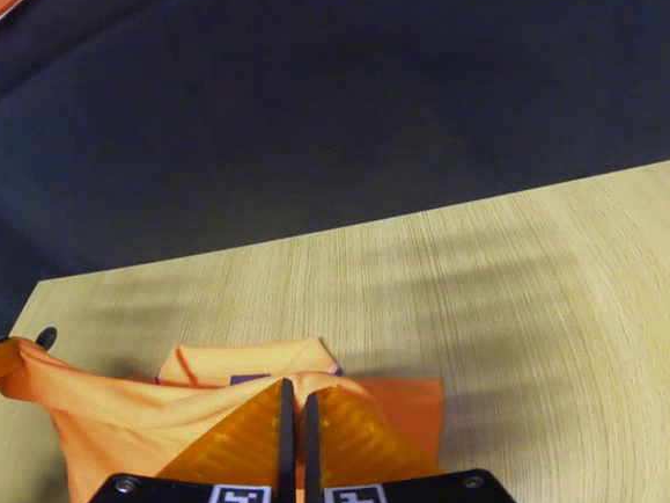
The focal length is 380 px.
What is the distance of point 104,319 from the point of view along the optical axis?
391 mm

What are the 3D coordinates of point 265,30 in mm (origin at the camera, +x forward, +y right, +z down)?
(203, -42, -165)

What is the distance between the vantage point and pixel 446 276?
1.043 feet

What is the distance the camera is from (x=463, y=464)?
0.198 metres

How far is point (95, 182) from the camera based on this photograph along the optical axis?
325 mm

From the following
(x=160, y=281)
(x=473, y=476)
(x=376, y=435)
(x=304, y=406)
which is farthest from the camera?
(x=160, y=281)

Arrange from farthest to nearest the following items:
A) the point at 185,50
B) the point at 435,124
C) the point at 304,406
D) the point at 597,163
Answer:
the point at 597,163, the point at 435,124, the point at 185,50, the point at 304,406

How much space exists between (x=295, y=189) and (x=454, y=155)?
0.492ft

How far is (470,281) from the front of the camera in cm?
30.7

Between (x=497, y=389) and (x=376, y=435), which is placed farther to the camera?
(x=497, y=389)

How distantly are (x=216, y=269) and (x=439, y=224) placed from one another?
0.815 ft

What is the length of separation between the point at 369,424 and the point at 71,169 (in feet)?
1.252

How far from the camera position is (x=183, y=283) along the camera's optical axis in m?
0.403

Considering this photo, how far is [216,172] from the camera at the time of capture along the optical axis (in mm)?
320

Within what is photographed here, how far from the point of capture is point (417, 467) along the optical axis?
0.087m

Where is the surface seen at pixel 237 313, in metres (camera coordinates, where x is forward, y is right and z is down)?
(0.351, -0.094, 0.070)

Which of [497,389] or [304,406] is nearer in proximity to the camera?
[304,406]

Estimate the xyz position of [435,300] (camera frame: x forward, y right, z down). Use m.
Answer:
(0.303, 0.085, 0.047)

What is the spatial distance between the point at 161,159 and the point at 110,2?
17.0 centimetres

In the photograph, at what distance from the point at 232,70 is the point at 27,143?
248 mm

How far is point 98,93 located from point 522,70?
33.8 cm

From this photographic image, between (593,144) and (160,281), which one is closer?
(593,144)

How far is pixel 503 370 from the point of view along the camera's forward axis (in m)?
0.241
